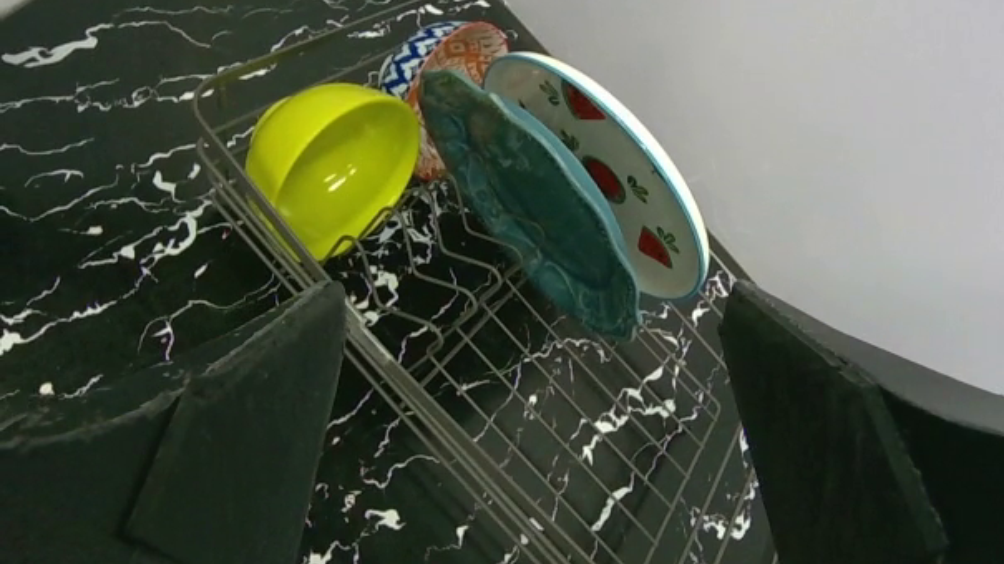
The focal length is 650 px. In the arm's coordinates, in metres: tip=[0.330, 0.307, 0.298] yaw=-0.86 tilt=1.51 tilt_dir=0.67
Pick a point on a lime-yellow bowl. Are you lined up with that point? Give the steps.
Lime-yellow bowl: at (334, 148)
Going straight down, the gripper lands at: (261, 515)
Offset right in the image: about -0.019 m, after correcting for the viewing angle (in raw pixels, the point is right of the landing spot)
Offset up in the image: about 0.191 m
Image right, in the arm's axes = (cos(yaw), sin(yaw)) = (cos(-0.86), sin(-0.86)) = (0.652, -0.758)
Image up, in the arm's axes = (-sin(yaw), cos(yaw)) = (0.758, 0.652)
Move = offset right * image right + offset up * image up = -0.019 * (0.652, -0.758) + 0.191 * (0.758, 0.652) = (0.132, 0.139) m
New position = tip + move = (0.330, 0.307) + (0.132, 0.139) = (0.462, 0.446) m
Length of the move = sqrt(0.132^2 + 0.139^2) = 0.192 m
Lined up (within 0.02 m)? 0.192 >= 0.02, so no
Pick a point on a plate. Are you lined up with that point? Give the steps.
Plate: at (648, 193)
Going straight down, the gripper lands at: (261, 515)
Offset right in the image: about 0.163 m
Offset up in the image: about 0.178 m
Image right, in the arm's axes = (cos(yaw), sin(yaw)) = (cos(-0.86), sin(-0.86)) = (0.652, -0.758)
Image up, in the arm's axes = (-sin(yaw), cos(yaw)) = (0.758, 0.652)
Move = offset right * image right + offset up * image up = 0.163 * (0.652, -0.758) + 0.178 * (0.758, 0.652) = (0.241, -0.007) m
New position = tip + move = (0.330, 0.307) + (0.241, -0.007) = (0.571, 0.300) m
Length of the move = sqrt(0.241^2 + (-0.007)^2) = 0.241 m
Lined up (within 0.02 m)? 0.241 >= 0.02, so no
